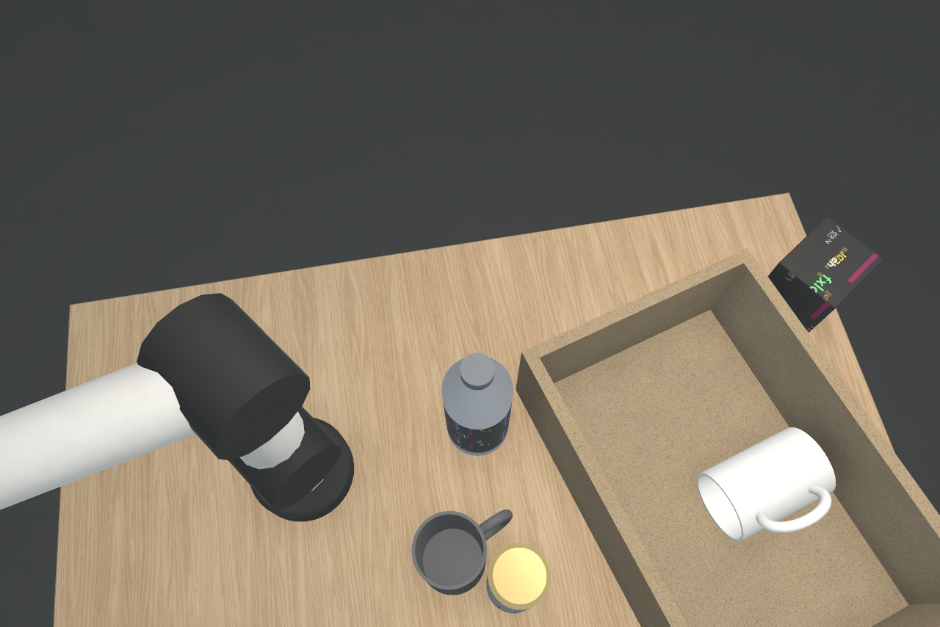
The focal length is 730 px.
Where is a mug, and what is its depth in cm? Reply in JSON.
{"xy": [769, 486], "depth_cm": 69.8}
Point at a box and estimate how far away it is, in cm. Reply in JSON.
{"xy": [822, 272], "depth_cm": 73.3}
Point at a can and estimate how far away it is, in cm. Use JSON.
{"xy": [518, 578], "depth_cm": 61.3}
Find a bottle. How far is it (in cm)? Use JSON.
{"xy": [477, 404], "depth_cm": 65.4}
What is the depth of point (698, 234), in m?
0.895
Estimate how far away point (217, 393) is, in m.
0.469
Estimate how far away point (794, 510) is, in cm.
71.2
